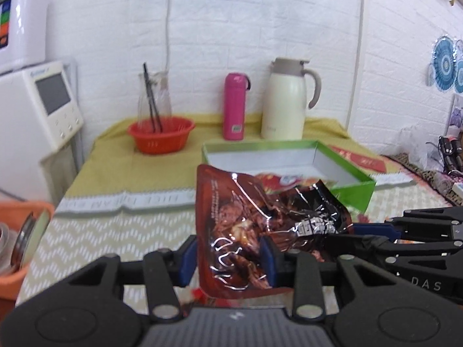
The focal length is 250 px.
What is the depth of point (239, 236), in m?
0.151
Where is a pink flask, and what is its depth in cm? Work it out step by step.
Location: (237, 84)
Edges: (223, 105), (245, 107)
Size in pixels = √((245 − 223)² + (107 − 105)²) = 22 px
True size ≈ 6.2 cm
Distance = focal length × true size / size in pixels = 250 × 6.2 / 22 = 70.5 cm
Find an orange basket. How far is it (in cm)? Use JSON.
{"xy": [177, 133], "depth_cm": 57.5}
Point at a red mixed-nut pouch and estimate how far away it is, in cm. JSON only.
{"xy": [235, 210], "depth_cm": 16.3}
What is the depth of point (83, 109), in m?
0.636
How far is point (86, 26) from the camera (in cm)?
51.3
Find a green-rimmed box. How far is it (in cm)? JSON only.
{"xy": [305, 158], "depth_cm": 58.3}
